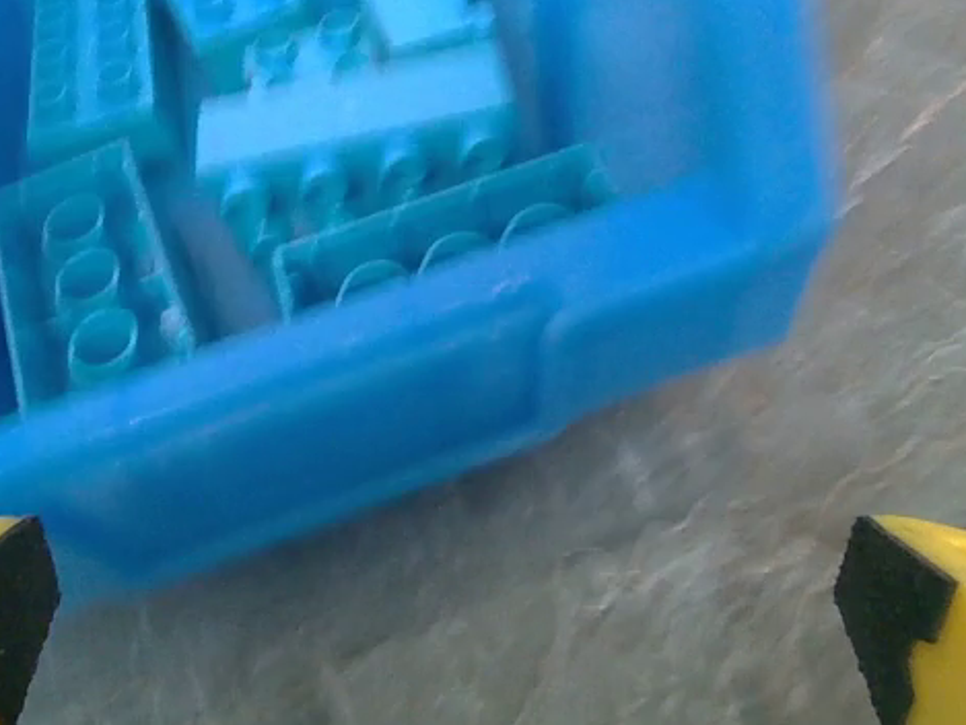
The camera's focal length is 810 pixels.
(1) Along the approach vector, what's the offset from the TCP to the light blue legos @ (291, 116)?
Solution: About 9.1 cm
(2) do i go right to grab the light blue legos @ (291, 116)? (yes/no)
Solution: No
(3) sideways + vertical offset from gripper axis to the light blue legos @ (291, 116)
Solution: Left 3.1 cm, up 2.6 cm
